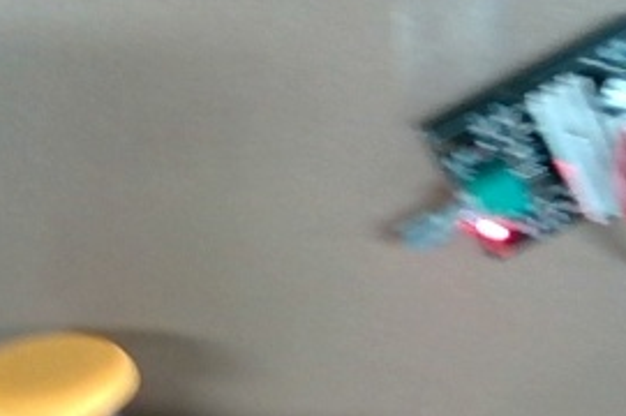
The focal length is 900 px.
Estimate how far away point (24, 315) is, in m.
0.212
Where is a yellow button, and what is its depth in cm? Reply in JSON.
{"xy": [28, 391], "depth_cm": 18.6}
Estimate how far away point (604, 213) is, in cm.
18.9
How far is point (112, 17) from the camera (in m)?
0.191
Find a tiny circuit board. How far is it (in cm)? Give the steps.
Pixel: (525, 153)
Edges: (505, 80), (579, 219)
Span in the image = √((579 - 505)² + (219 - 80)²) = 157 px
Physical span ≈ 3.4 cm
Depth = focal length × physical span / span in the image = 900 × 3.4 / 157 = 19.5 cm
